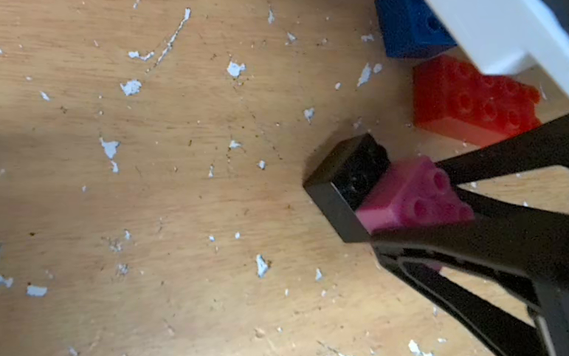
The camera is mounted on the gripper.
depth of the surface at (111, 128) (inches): 7.3
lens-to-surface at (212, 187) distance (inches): 8.1
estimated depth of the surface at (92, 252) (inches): 6.9
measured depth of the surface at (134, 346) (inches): 7.1
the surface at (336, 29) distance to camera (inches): 10.1
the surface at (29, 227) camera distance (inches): 6.4
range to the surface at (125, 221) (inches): 7.2
